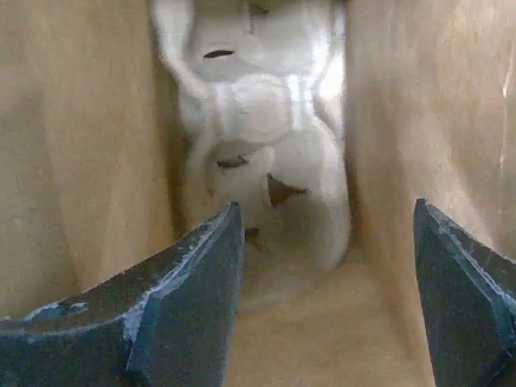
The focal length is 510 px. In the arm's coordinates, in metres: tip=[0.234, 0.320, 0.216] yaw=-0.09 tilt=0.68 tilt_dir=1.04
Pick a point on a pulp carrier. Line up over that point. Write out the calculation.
Pulp carrier: at (260, 131)
Where the gripper would land: (243, 116)
Gap right in the image: about 0.010 m
Gap up in the image: about -0.010 m
Image right, in the arm's axes = (cos(yaw), sin(yaw)) = (cos(-0.09), sin(-0.09)) = (0.996, -0.090)
Image up, in the arm's axes = (-sin(yaw), cos(yaw)) = (0.090, 0.996)
Move = gap right * image right + gap up * image up = 0.010 * (0.996, -0.090) + (-0.010) * (0.090, 0.996) = (0.009, -0.011) m
New position = tip + move = (0.234, 0.320) + (0.009, -0.011) = (0.243, 0.309) m
Length of the move = sqrt(0.009^2 + (-0.011)^2) = 0.014 m
Lined up already (within 0.02 m)? 0.014 < 0.02, so yes
